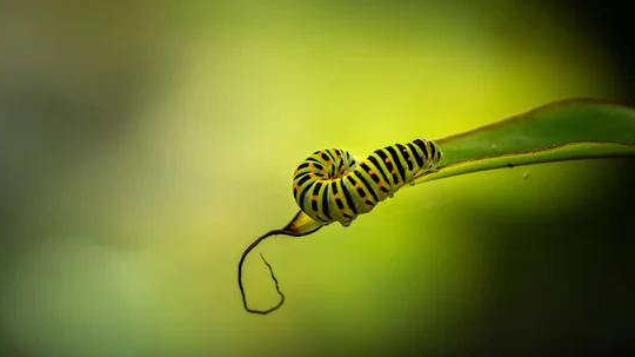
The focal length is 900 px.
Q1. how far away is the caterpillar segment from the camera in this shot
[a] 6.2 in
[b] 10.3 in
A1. [a] 6.2 in

